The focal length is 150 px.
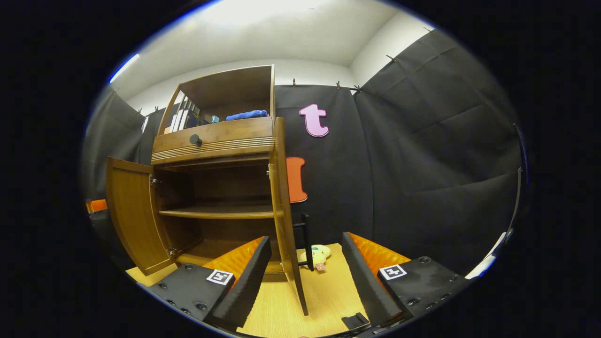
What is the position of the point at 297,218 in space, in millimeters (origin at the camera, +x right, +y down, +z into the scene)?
(-29, 361, 1003)

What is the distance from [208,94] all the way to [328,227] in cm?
136.8

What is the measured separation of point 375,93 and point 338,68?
2012 mm

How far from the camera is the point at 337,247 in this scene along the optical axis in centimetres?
88.8

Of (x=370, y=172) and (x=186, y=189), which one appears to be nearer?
(x=186, y=189)

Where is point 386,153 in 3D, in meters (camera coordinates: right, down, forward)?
(0.596, -0.149, 0.935)

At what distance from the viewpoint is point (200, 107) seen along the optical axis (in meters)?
0.861

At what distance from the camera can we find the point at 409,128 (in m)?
0.735

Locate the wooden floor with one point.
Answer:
[324,291]

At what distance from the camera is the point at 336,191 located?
1.037 meters

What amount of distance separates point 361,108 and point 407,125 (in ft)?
1.730

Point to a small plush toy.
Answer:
(317,255)

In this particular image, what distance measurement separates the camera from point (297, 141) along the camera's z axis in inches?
41.76

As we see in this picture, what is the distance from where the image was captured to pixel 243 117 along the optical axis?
57.0 centimetres

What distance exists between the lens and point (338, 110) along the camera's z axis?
115.6 cm

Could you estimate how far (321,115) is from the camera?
1117 millimetres

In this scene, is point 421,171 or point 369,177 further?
point 369,177

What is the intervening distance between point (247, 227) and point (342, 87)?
160.3 cm

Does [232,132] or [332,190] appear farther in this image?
[332,190]
